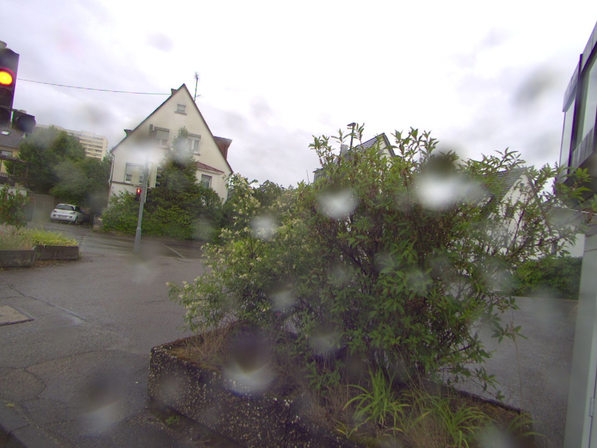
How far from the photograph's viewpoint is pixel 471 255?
1986mm

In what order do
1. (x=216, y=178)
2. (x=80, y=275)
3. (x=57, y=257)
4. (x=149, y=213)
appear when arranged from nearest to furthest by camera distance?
1. (x=80, y=275)
2. (x=57, y=257)
3. (x=149, y=213)
4. (x=216, y=178)

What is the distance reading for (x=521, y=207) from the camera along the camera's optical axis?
7.23 feet

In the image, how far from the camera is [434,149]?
88.1 inches

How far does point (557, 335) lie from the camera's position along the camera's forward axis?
6329mm

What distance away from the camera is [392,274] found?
2004 mm

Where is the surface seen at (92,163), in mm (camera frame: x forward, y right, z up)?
(29746, -16616, 4670)

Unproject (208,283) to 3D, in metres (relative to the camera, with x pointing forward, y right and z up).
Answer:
(7.95, -1.95, -1.24)

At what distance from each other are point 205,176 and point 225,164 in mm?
1847

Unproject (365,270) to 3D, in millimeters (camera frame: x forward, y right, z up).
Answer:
(2530, 459, -311)

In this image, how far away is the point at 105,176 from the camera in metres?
29.7

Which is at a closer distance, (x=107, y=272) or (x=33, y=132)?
(x=33, y=132)

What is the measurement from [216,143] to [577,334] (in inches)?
1008

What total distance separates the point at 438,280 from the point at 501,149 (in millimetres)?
959

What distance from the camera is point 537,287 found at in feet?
7.17

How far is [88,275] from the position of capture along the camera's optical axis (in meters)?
7.20

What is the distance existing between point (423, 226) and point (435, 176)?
0.32m

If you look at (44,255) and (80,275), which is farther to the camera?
(44,255)

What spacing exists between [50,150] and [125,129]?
12836 mm

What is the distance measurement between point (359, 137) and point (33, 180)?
1739 inches

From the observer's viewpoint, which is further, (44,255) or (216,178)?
(216,178)

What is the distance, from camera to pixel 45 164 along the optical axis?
36053 mm

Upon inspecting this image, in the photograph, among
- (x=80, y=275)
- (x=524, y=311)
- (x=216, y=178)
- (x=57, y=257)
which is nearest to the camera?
(x=524, y=311)
